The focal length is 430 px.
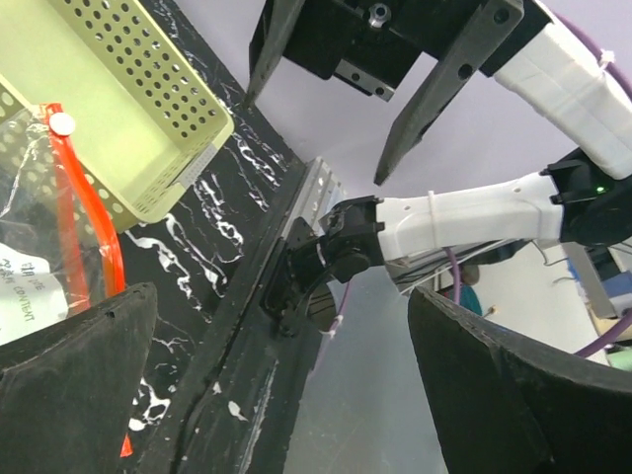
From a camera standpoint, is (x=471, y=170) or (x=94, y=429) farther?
(x=471, y=170)

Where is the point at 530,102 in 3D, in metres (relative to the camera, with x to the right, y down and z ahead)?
(0.187, -0.117, 0.384)

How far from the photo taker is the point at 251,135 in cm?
66.7

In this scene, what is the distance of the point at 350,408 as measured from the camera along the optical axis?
0.592 meters

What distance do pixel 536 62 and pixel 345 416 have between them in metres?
0.462

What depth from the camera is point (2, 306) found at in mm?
217

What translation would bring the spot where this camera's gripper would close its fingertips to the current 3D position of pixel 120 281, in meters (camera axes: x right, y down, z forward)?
(-0.102, 0.007, 0.094)

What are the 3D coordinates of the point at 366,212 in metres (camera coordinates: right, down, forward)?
(0.061, -0.029, 0.530)

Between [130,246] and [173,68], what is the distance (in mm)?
201

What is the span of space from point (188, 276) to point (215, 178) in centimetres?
15.9

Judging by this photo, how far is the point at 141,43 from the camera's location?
0.442 m

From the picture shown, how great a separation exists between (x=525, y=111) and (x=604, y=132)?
335 mm

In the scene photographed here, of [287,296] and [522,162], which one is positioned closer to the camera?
[287,296]

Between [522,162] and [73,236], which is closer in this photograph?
[73,236]

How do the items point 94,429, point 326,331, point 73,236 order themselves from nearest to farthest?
point 94,429 < point 73,236 < point 326,331

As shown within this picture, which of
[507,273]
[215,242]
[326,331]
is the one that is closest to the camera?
[215,242]

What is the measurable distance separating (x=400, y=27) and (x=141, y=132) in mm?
319

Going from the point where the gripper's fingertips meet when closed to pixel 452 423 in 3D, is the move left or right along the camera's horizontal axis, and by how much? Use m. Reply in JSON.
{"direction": "right", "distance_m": 0.048}

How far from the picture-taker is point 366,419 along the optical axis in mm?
614

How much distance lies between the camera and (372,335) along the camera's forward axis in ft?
2.392

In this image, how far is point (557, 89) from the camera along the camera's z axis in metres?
0.373

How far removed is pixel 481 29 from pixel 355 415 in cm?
50.7

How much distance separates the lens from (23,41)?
1.267 ft

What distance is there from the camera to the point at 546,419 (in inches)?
2.85

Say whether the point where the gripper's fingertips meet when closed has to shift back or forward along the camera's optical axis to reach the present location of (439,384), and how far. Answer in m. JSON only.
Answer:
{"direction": "back", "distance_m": 0.029}

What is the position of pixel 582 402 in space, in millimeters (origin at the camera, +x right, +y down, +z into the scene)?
(39, 24, 64)

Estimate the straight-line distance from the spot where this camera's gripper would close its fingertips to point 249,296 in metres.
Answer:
0.376
